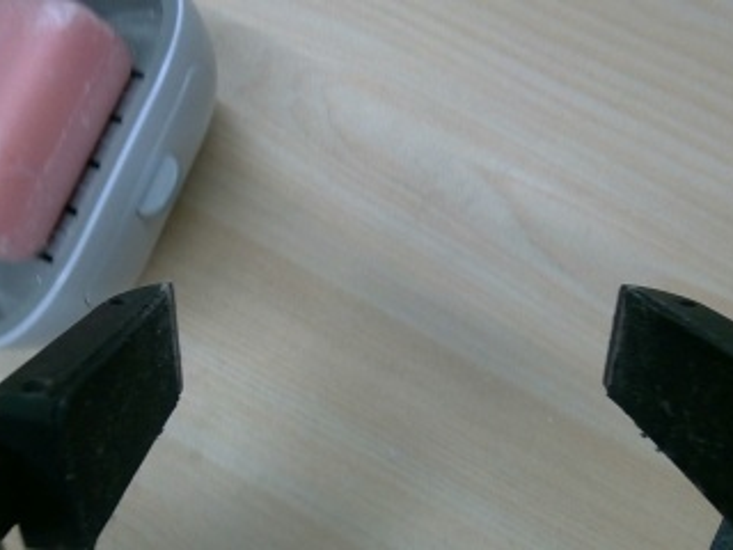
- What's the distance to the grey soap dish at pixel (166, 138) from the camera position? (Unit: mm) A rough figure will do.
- It's roughly 156mm from the lens.
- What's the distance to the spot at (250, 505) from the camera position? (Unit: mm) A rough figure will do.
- It's roughly 186mm from the lens.
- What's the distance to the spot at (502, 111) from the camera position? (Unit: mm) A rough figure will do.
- It's roughly 206mm from the lens.
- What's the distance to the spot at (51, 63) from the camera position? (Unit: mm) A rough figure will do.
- It's roughly 142mm from the lens.
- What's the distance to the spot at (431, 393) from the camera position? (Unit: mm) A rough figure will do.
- It's roughly 193mm from the lens.
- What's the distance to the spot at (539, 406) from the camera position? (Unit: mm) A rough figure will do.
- It's roughly 194mm from the lens.
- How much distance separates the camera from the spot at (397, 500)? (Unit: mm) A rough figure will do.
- 189mm.
